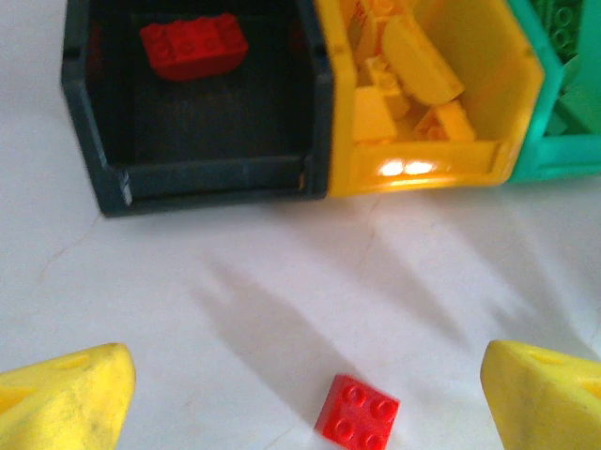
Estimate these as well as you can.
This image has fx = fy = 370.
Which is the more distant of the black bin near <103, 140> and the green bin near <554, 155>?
The green bin, I'd say.
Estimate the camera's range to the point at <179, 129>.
Maybe 240 millimeters.
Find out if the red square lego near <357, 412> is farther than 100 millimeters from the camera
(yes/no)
Yes.
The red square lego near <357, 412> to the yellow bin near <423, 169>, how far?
Straight line: 137 millimeters.
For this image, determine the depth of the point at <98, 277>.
Estimated at 202 millimeters.
